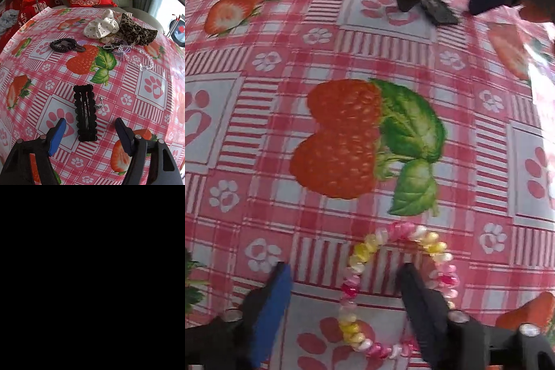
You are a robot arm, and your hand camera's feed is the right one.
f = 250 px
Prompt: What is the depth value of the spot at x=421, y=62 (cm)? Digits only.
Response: 15.7

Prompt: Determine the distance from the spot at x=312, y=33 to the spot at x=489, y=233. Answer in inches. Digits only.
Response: 7.0

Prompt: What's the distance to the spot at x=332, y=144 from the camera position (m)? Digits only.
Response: 0.136

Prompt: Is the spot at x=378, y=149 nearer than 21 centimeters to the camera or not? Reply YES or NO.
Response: YES.

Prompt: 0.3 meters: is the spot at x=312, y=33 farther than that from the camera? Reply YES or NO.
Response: NO.

